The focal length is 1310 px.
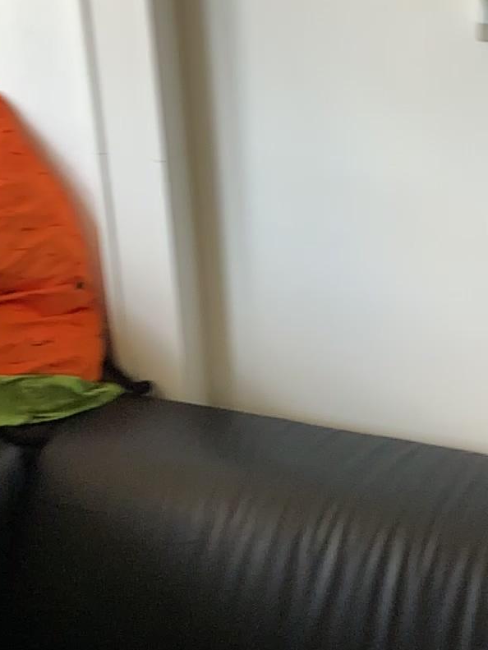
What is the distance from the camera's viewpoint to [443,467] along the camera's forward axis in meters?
1.88

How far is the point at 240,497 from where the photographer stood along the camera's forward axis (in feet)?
5.93

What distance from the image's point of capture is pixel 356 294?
1.90 m

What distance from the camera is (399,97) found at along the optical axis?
5.70 feet

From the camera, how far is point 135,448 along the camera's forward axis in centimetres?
190

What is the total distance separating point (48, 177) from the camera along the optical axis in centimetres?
202

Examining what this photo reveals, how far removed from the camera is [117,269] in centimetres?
204

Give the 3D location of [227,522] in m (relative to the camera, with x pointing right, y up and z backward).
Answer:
(-0.02, -0.27, -1.78)

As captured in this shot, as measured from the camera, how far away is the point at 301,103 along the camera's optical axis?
1.81 meters

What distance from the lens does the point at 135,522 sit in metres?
1.83
